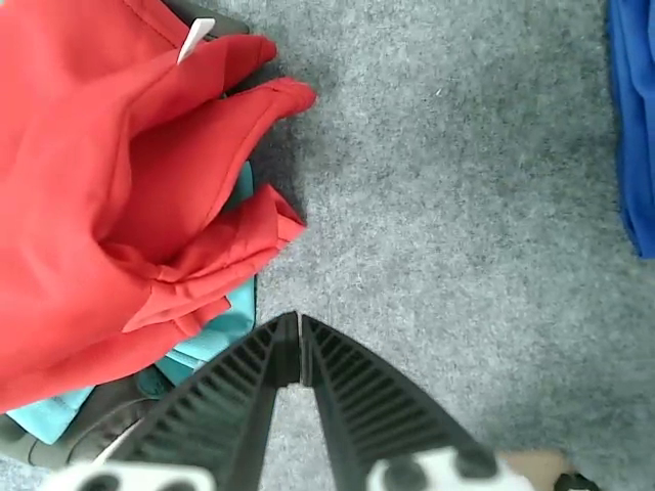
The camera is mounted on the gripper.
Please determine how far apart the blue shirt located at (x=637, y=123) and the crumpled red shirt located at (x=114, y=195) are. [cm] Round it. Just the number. 22
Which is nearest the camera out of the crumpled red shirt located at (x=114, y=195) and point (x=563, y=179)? crumpled red shirt located at (x=114, y=195)
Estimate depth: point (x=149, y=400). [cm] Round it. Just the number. 22
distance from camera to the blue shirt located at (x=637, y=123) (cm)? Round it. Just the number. 21
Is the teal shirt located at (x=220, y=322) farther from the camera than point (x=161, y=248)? yes
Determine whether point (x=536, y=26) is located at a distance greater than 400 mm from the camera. no
